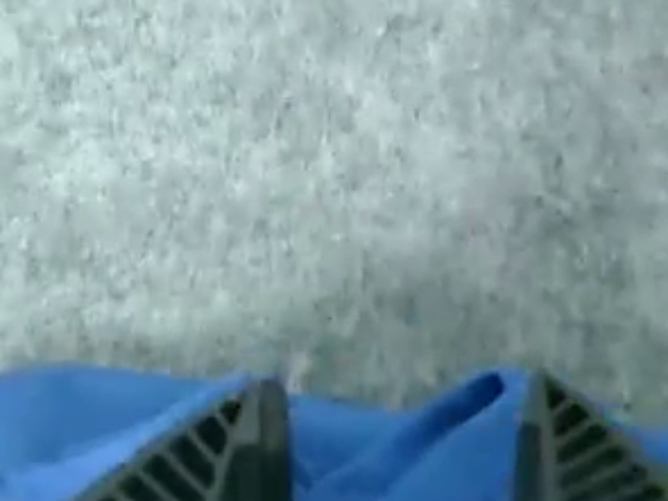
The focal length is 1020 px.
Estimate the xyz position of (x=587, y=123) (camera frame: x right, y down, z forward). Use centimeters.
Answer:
(5.3, -2.7, 21.3)

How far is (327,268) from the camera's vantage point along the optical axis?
20.5 centimetres

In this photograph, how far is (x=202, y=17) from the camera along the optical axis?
220 mm

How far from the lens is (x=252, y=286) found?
204 mm

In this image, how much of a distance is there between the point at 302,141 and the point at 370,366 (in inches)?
1.93

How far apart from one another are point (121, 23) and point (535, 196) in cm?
9.5

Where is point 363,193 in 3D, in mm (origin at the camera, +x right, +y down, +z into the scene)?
(6, -12, 209)

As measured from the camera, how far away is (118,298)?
20.4 centimetres

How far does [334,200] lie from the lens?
0.686 feet

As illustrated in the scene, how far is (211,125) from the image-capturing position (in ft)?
0.700

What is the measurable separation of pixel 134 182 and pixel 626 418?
0.108m

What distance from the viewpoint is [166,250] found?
20.6 cm

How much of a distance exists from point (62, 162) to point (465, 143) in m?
0.083

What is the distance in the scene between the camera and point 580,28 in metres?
0.219

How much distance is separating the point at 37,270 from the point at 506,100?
0.102 metres

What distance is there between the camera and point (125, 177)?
0.691 ft

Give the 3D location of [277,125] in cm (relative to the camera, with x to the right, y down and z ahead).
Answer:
(-1.2, -2.6, 21.3)
